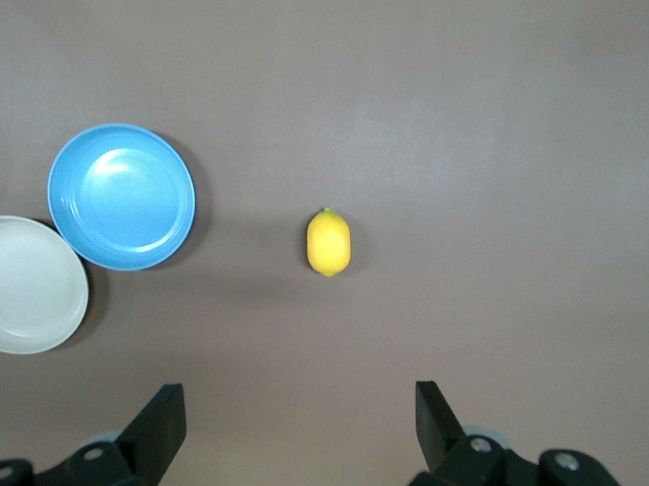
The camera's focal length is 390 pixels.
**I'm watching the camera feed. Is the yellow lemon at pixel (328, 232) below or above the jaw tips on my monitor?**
above

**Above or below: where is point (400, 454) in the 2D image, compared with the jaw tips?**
below

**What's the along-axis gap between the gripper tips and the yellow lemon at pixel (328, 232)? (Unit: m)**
0.346

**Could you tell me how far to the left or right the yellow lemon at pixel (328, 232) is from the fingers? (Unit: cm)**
right: 1.6

